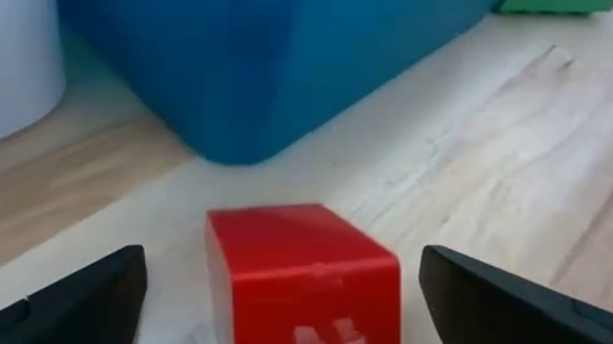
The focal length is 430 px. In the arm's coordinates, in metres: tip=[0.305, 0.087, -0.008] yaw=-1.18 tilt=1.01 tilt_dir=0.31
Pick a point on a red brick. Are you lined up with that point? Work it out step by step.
Red brick: at (307, 307)
Going straight down, the gripper lands at: (290, 267)
Error right in the image ≈ -0.003 m
Error up in the image ≈ -0.023 m
Image right, in the arm's axes = (cos(yaw), sin(yaw)) = (cos(-1.18), sin(-1.18)) = (0.381, -0.925)
Image up, in the arm's axes = (-sin(yaw), cos(yaw)) = (0.925, 0.381)
Move = error right * image right + error up * image up = -0.003 * (0.381, -0.925) + (-0.023) * (0.925, 0.381) = (-0.022, -0.006) m
Target = tip + move = (0.305, 0.087) + (-0.022, -0.006) = (0.283, 0.081) m
Distance to move = sqrt((-0.022)^2 + (-0.006)^2) = 0.023 m
Lined up (within 0.02 m)? 0.023 >= 0.02, so no
